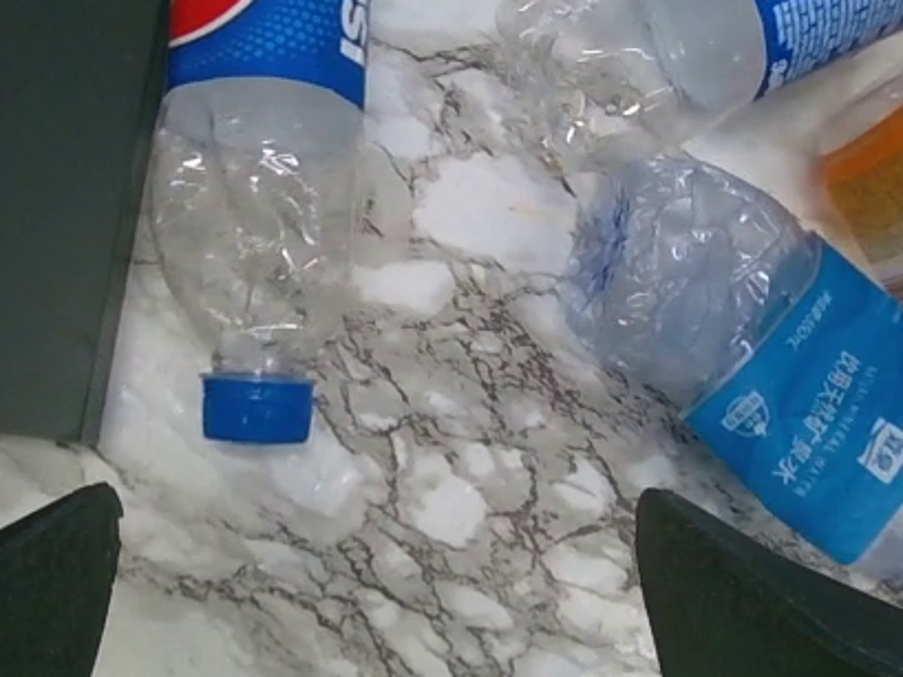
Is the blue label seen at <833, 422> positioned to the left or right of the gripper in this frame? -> right
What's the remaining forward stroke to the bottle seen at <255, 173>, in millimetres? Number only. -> 106
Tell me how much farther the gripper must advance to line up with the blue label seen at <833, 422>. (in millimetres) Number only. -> 71
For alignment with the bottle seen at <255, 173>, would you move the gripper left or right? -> left
